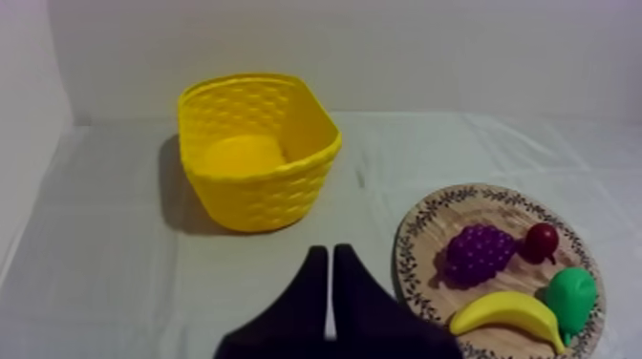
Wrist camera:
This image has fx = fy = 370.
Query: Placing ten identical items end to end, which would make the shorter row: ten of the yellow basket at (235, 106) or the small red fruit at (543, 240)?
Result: The small red fruit.
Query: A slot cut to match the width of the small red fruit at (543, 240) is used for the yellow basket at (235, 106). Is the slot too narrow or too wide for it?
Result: Too narrow.
